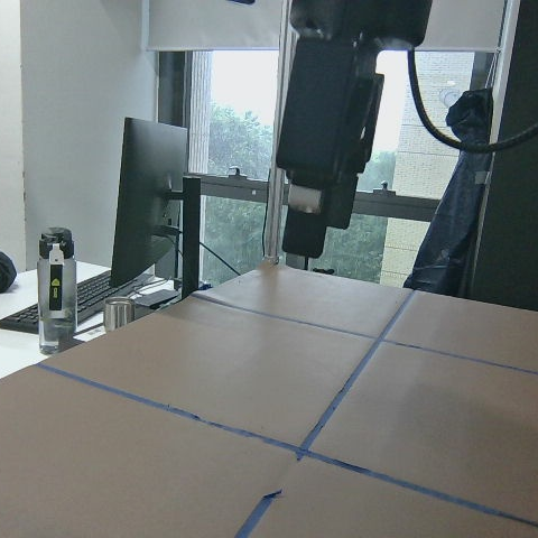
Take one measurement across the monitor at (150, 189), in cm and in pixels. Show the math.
Actual size ≈ 31.8 cm
Opposite edges: (143, 271), (157, 123)
Apparent size = sqrt((157 - 143)^2 + (271 - 123)^2) = 149 px
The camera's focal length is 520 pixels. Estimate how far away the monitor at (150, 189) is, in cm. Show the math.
Distance from the camera = focal length * actual size / apparent size = 520 * 31.8 / 149 = 111.0 cm
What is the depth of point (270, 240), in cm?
139.1
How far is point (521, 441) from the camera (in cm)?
62.7
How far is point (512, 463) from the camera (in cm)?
57.7
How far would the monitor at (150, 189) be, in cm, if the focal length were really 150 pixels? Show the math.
Distance from the camera = focal length * actual size / apparent size = 150 * 31.8 / 149 = 32.0 cm
